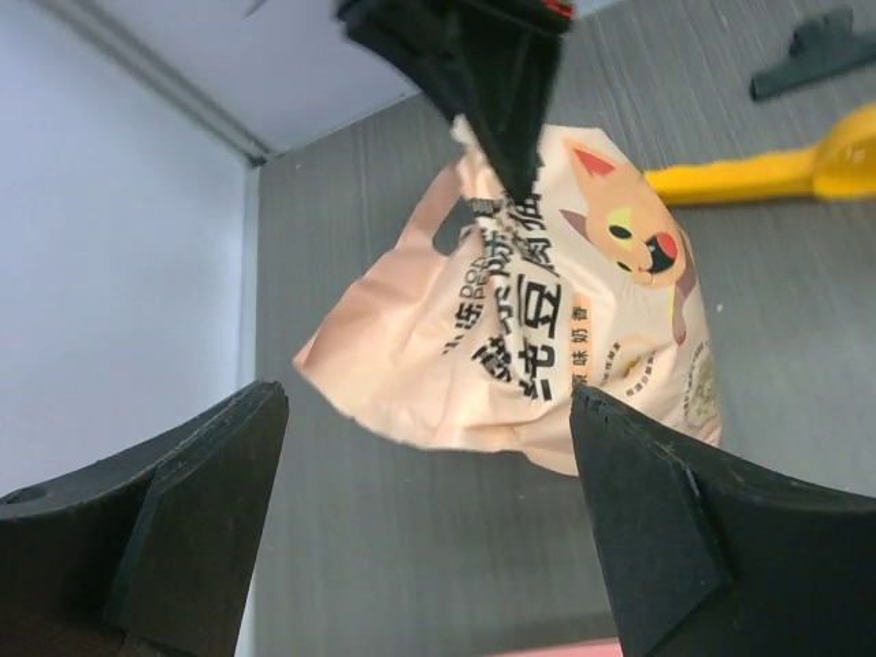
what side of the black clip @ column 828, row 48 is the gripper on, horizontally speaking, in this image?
left

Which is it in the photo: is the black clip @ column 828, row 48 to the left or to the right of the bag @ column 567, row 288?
right

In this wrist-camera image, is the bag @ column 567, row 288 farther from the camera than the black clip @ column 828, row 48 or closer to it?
closer

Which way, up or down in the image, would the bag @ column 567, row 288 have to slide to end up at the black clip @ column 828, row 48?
up

